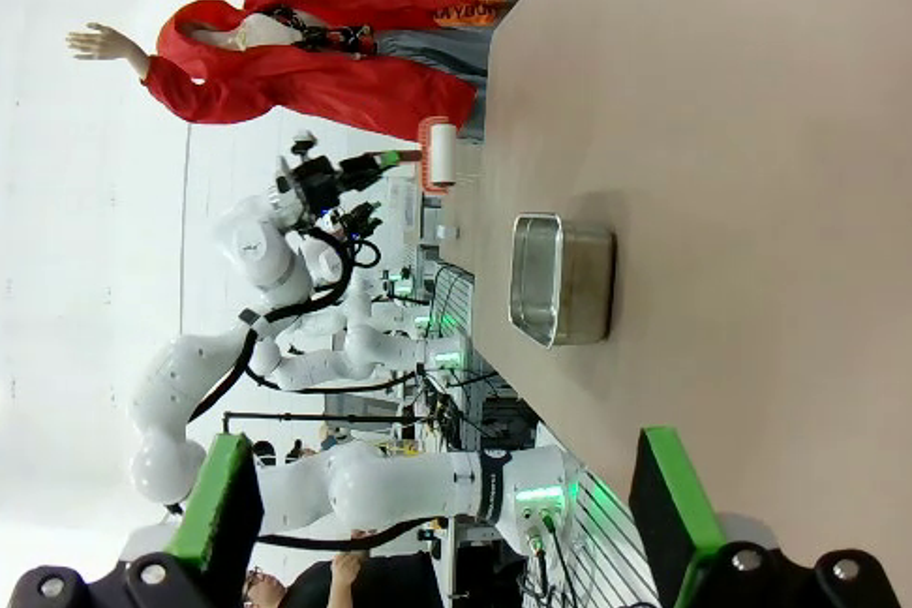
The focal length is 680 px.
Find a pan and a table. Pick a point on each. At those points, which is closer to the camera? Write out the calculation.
Pan: at (562, 278), depth ≈ 59.6 cm
Table: at (794, 85), depth ≈ 35.3 cm
Depths: 35.3 < 59.6
Closer: table
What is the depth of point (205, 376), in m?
1.051
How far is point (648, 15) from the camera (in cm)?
55.7
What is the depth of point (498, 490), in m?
1.075
